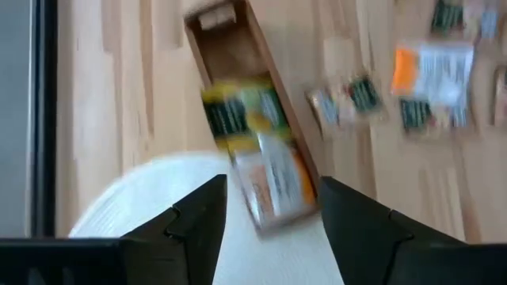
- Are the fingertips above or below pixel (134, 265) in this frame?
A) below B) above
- B)
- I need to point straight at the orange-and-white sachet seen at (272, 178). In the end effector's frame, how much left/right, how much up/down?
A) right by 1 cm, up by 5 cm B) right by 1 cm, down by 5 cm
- B)
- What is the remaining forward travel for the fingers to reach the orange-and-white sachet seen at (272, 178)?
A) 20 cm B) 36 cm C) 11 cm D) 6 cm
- C)
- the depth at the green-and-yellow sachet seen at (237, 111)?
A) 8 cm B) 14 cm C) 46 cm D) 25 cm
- D)
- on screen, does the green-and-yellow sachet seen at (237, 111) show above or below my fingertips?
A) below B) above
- B)
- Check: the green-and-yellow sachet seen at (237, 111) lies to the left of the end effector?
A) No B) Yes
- B)
